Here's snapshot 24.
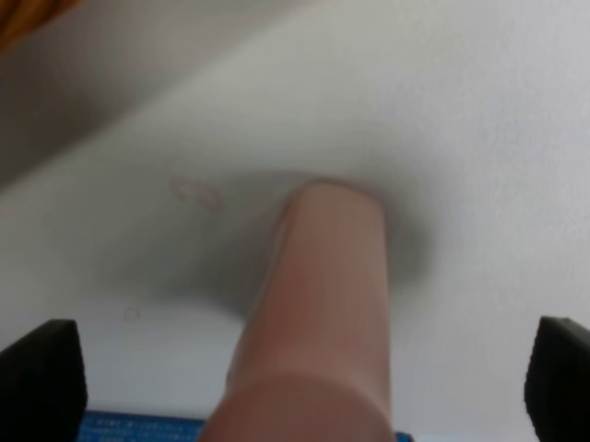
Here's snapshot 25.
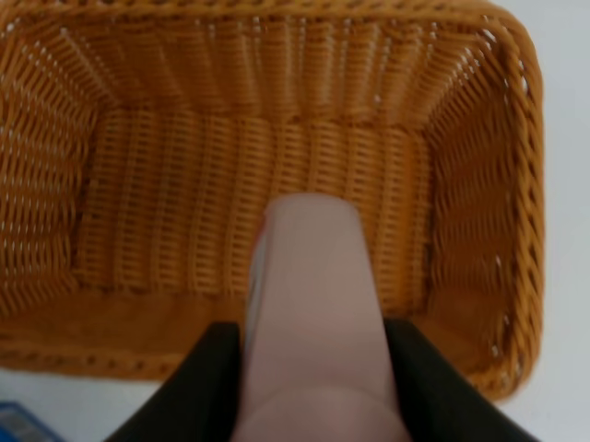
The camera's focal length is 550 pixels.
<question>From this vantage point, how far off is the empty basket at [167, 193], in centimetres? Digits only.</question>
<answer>35.0</answer>
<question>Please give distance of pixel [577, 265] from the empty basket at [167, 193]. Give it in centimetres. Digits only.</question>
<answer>25.8</answer>
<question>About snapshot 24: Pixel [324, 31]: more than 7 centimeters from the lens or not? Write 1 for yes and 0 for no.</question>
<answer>1</answer>
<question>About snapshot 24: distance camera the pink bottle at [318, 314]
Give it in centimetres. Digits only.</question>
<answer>10.0</answer>
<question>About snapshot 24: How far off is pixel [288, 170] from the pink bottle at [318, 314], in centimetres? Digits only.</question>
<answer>6.5</answer>
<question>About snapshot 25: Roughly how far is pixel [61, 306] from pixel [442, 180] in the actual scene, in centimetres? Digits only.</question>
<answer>23.1</answer>
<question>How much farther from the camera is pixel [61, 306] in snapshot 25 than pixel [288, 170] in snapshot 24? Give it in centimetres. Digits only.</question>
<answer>15.7</answer>
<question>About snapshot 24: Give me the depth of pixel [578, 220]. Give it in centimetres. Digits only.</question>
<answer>15.2</answer>
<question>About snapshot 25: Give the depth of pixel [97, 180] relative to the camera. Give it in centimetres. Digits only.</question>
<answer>35.4</answer>
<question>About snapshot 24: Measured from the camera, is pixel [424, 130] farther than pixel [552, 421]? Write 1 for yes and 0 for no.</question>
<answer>1</answer>
